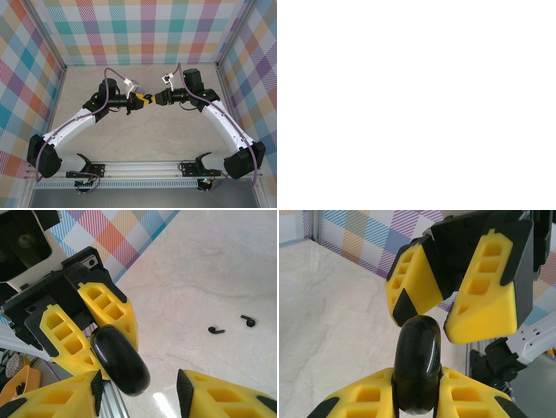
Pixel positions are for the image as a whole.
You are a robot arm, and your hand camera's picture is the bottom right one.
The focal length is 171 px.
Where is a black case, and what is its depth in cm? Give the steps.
Location: (417, 348)
Edges: (394, 362), (440, 366)
Span in the image = sqrt((440 - 394)^2 + (366 - 362)^2) = 46 px
True span ≈ 2.0 cm
Depth = focal length * true span / span in the image = 171 * 2.0 / 46 = 7.4 cm
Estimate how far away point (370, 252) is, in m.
0.709
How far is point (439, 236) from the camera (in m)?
0.142
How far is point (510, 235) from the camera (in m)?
0.088
